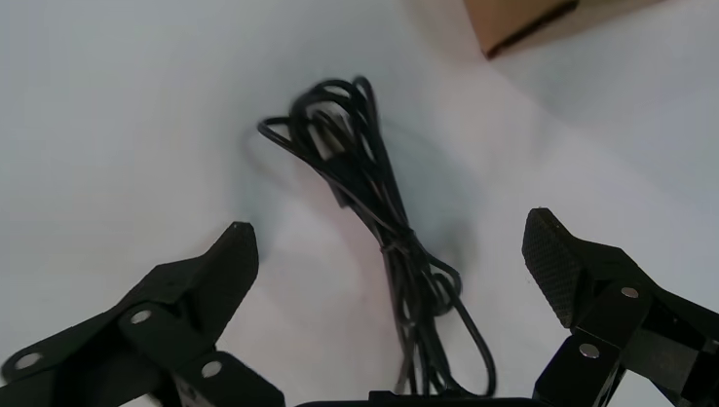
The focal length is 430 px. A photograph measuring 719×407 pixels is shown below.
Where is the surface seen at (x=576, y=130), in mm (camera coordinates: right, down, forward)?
(107, -36, 208)

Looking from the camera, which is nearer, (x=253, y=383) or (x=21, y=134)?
(x=253, y=383)

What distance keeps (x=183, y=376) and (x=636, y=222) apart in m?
0.226

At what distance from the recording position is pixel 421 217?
0.601 ft

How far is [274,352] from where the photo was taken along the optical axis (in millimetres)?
167

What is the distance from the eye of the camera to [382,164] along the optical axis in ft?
0.545

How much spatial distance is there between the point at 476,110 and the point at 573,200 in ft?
0.219

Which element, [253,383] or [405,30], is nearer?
[253,383]

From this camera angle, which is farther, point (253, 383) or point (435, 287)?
point (435, 287)

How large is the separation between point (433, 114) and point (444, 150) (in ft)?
0.055

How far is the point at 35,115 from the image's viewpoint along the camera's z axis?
14.8cm

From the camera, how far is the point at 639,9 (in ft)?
0.732

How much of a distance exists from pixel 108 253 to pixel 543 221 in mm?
151

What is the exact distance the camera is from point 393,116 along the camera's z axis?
181 millimetres

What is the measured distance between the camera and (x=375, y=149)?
0.167 m

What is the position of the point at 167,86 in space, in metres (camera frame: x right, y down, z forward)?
(-0.073, -0.044, 0.160)

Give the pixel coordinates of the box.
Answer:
(521, 8)

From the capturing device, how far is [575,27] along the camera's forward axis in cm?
20.8
